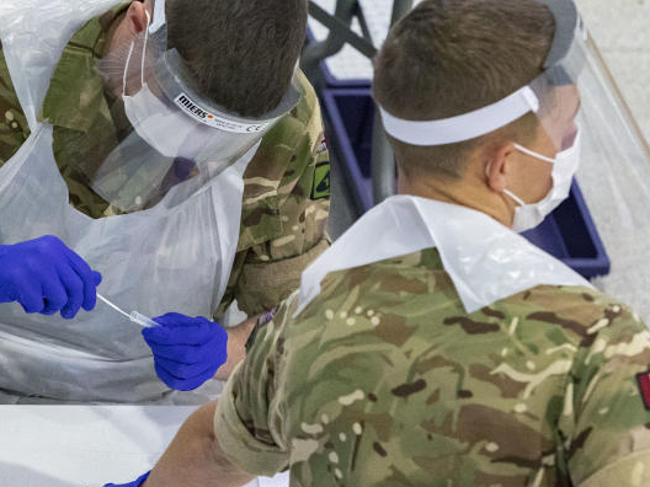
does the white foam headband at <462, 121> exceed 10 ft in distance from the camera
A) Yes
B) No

B

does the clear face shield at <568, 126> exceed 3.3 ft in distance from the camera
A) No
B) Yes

B

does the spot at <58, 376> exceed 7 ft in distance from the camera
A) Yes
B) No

A

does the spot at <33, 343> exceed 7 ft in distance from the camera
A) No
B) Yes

B

